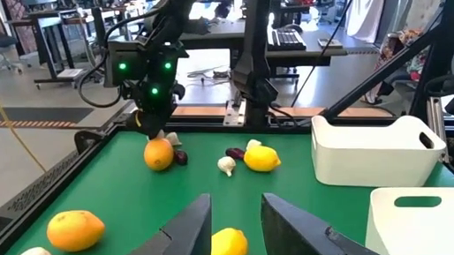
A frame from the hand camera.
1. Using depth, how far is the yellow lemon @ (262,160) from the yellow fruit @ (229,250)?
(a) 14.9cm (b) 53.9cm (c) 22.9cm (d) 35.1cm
c
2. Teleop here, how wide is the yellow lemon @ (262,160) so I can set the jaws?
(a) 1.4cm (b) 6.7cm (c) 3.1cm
b
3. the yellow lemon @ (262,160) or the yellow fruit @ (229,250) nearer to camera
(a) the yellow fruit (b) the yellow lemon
a
